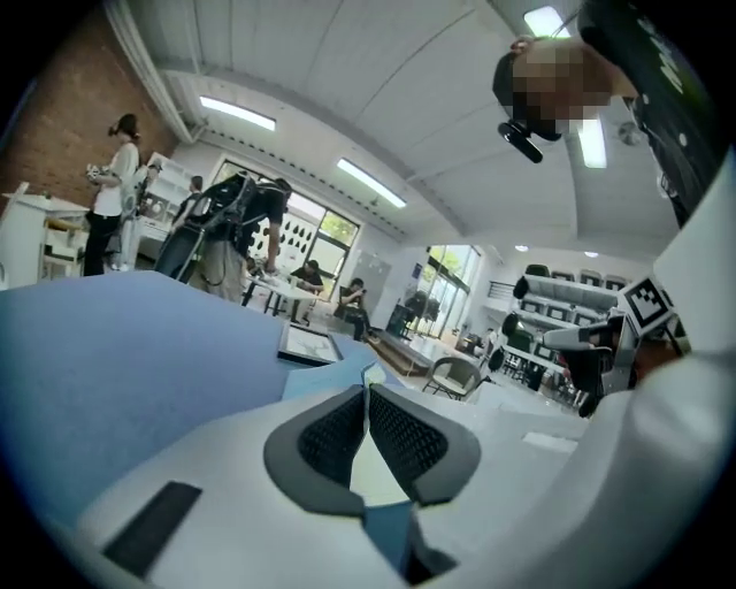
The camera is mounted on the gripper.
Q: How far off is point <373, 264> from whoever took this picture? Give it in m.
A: 3.87 m from the camera.
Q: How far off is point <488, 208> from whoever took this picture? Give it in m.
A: 2.20 m from the camera.
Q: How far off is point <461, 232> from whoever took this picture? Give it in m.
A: 2.98 m from the camera.
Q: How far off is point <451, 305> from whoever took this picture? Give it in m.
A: 5.46 m from the camera.
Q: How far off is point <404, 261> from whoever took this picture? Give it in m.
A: 4.80 m from the camera.
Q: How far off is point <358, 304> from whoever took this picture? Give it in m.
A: 3.25 m from the camera.
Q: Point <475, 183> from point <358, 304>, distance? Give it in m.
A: About 2.70 m, straight-line.
